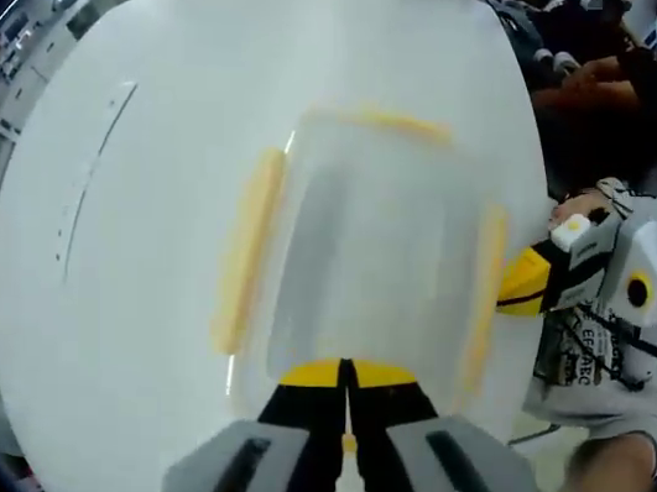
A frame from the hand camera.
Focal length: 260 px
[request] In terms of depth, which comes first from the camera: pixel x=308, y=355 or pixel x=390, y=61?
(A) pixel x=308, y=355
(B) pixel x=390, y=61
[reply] (A)
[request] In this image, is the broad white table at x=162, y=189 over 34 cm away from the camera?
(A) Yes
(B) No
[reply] (B)
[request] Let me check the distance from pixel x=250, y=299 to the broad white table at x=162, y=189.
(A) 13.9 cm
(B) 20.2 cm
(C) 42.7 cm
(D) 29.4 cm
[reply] (A)
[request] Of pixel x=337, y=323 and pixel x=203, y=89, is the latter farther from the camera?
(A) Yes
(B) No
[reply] (A)
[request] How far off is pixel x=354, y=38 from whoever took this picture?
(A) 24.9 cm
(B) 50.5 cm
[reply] (A)
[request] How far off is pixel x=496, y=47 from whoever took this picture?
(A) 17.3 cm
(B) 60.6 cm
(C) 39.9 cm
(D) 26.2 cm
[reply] (D)
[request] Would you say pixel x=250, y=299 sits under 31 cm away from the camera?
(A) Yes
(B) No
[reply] (A)
